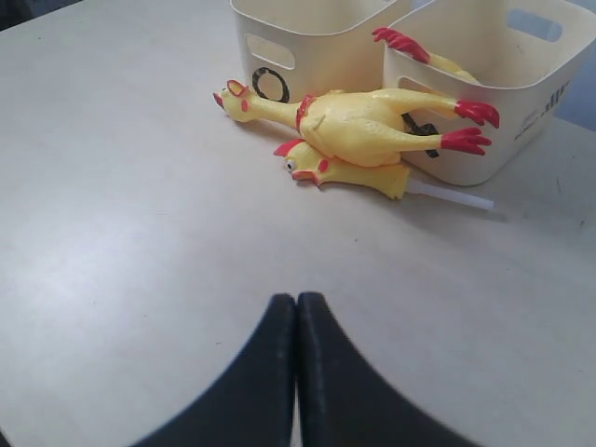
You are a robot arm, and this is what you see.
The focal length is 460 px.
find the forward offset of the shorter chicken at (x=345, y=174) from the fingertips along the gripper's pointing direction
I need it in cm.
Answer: 41.6 cm
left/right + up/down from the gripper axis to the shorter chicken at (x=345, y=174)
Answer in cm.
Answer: right by 6.2 cm and down by 8.4 cm
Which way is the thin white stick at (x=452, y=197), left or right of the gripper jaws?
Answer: right
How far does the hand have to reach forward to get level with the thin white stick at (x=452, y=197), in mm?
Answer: 386 mm
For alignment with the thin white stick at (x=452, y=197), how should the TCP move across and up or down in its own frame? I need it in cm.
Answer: right by 18.1 cm and down by 10.3 cm
